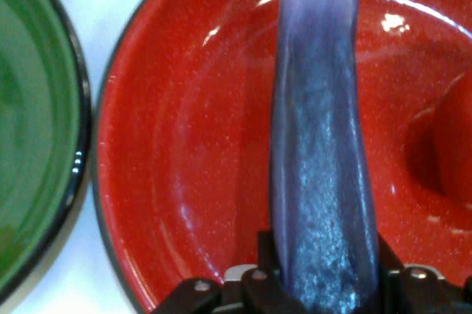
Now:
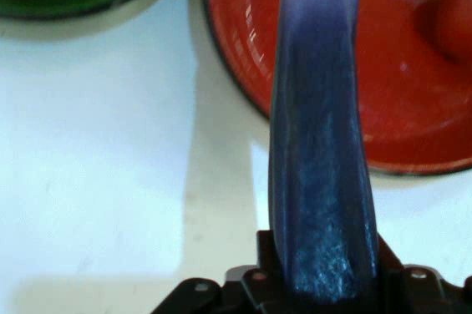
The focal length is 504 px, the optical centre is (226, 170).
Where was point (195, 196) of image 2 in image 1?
out of view
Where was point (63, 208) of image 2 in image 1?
out of view
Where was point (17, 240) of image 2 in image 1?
out of view
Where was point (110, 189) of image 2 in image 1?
out of view
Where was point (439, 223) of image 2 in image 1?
out of view
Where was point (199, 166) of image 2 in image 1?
out of view
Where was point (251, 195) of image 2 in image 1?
out of view
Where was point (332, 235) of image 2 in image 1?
moved
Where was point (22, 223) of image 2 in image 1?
out of view
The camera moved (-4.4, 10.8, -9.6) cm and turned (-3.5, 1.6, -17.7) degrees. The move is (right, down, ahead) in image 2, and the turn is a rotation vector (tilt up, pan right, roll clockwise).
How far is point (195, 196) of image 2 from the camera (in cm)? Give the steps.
In image 1: out of view, so can't triangulate
Estimated depth ≈ 32.4 cm
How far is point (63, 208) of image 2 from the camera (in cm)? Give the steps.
In image 1: out of view, so can't triangulate
Estimated depth ≈ 31.7 cm
